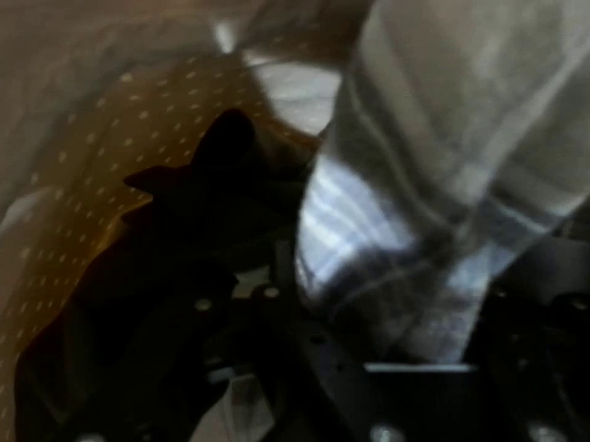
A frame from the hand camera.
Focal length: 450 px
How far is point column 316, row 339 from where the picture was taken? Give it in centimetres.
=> Approx. 9.6 cm.
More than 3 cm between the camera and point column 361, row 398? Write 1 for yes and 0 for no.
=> 1
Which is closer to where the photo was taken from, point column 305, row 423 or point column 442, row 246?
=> Point column 305, row 423.
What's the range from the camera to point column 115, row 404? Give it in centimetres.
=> Approx. 8.2 cm.
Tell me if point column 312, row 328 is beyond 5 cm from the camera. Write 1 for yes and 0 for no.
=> 1
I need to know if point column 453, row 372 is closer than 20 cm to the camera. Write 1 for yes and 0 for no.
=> 1
